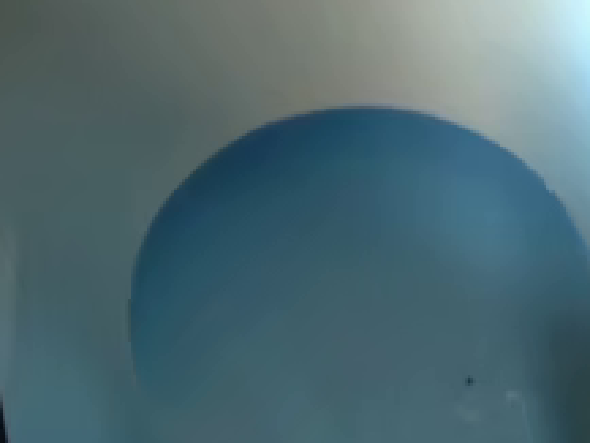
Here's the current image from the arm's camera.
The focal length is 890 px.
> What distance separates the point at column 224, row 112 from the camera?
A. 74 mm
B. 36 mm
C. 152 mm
A. 74 mm
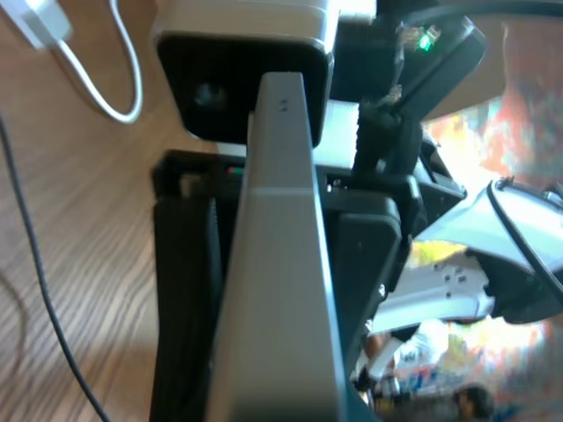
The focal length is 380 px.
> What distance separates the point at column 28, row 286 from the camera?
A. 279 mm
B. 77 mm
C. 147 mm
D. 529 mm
A. 279 mm
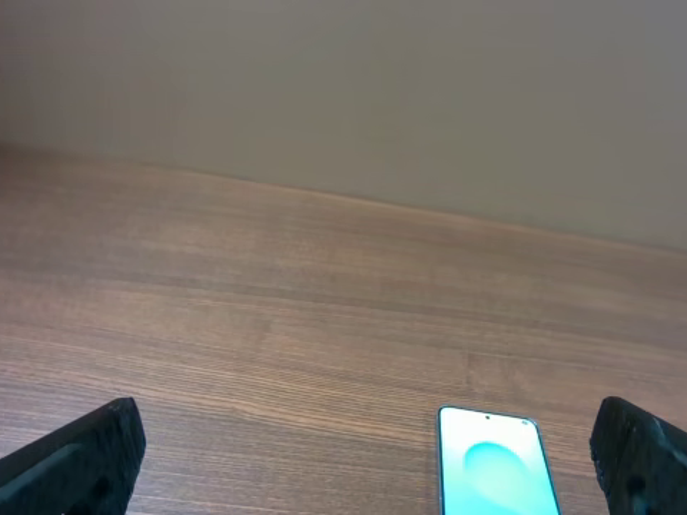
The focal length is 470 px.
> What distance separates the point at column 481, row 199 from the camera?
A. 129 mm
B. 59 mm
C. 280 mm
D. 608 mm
D. 608 mm
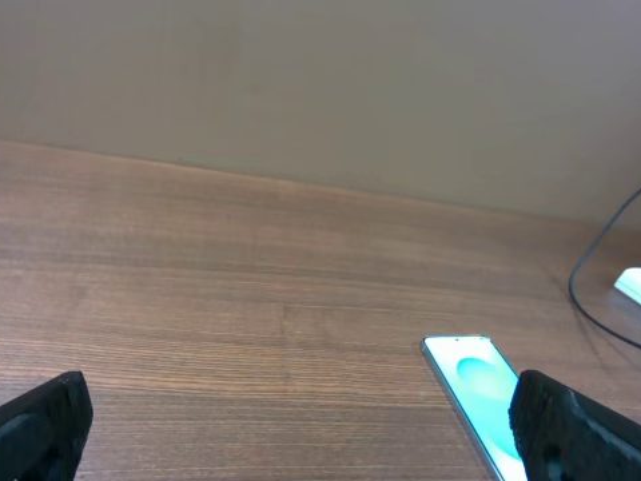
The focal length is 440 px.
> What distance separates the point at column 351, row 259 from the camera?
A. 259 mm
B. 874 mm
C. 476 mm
C. 476 mm
